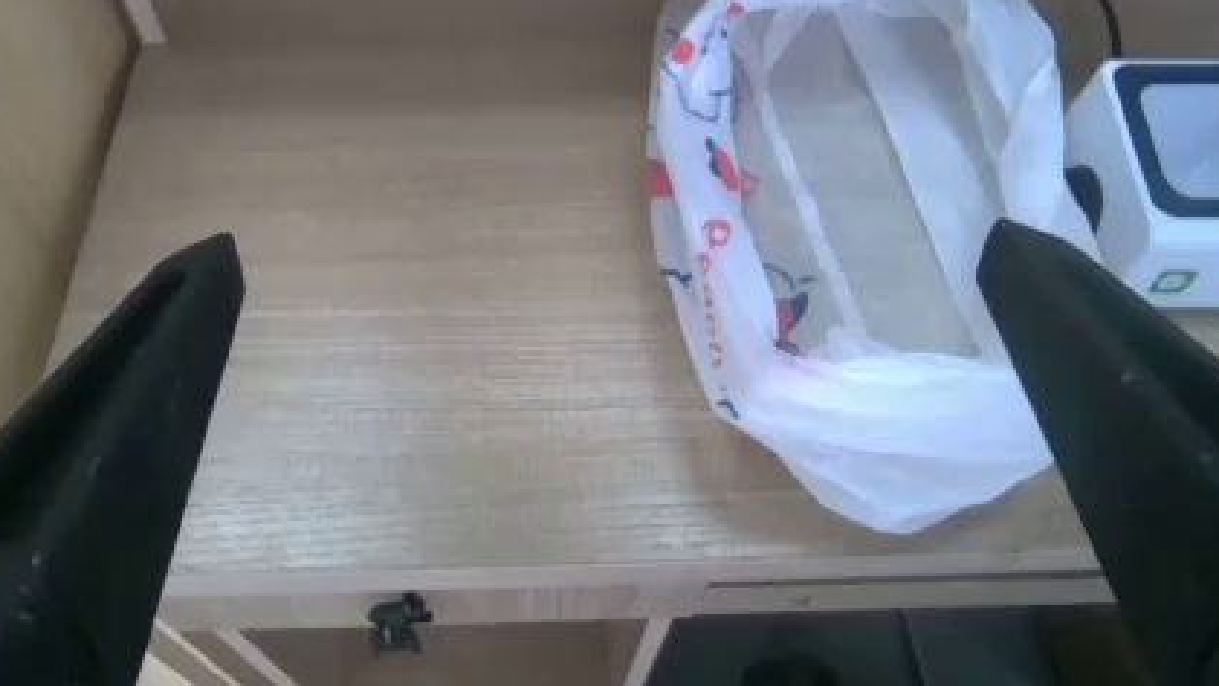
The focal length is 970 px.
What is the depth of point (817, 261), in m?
0.50
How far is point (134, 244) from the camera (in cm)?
50.5
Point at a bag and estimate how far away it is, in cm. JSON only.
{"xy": [855, 128], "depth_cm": 54.3}
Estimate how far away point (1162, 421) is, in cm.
9.0
